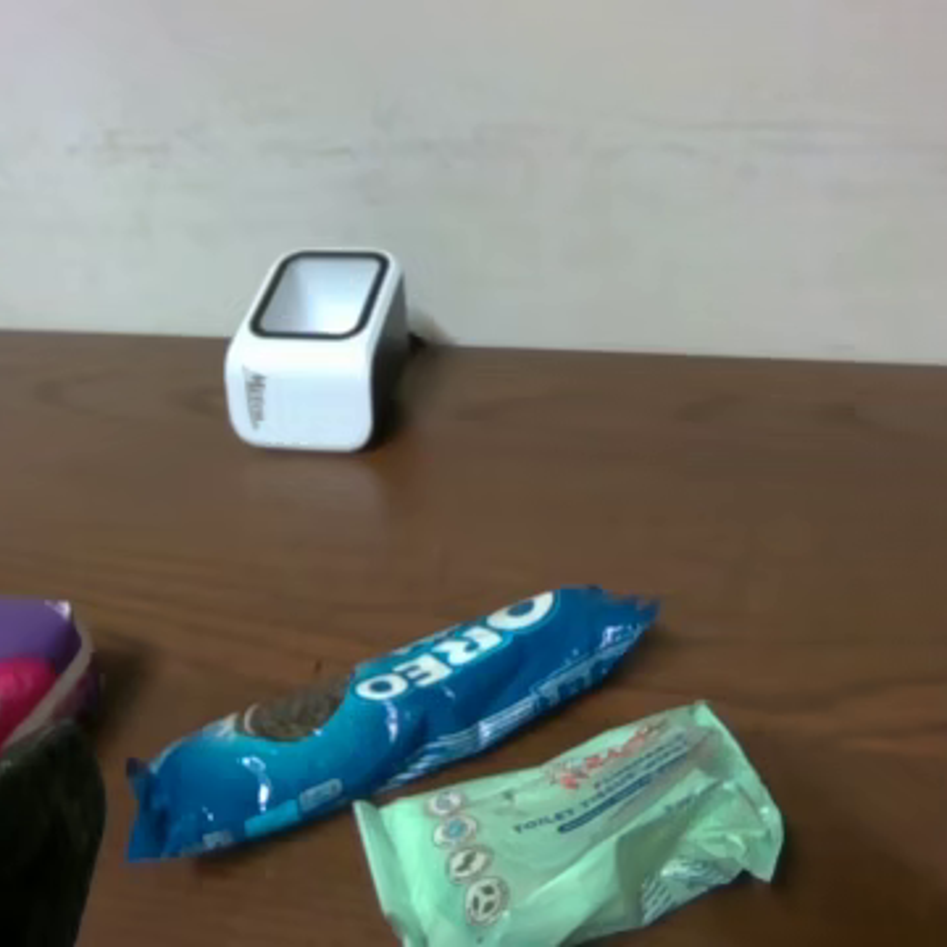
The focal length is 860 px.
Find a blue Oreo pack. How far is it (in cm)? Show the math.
Location: (432, 701)
Opposite edges: (134, 823), (654, 614)
Size in the image = √((654 - 134)² + (823 - 614)²) = 560 px
True size ≈ 19.0 cm
Distance from the camera = focal length × true size / size in the image = 860 × 19.0 / 560 = 29.2 cm
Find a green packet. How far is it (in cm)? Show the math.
Location: (537, 856)
Opposite edges: (379, 901), (762, 786)
Size in the image = √((762 - 379)² + (901 - 786)²) = 400 px
True size ≈ 11.6 cm
Distance from the camera = focal length × true size / size in the image = 860 × 11.6 / 400 = 24.9 cm
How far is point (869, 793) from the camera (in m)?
0.286
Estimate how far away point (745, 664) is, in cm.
34.0
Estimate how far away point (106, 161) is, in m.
0.611
